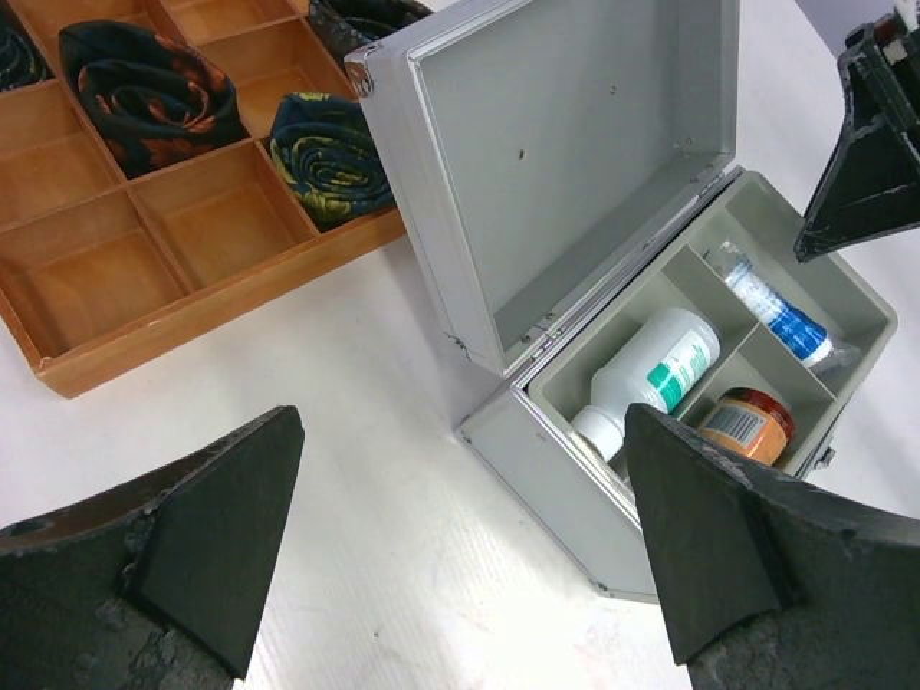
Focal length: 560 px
What lateral correction lines the TCP up with the white bottle? (in centimeters)
11.8 right

I need the approach-axis distance from the fingertips to the white bottle. (in centimeters) Digits only.
11.8

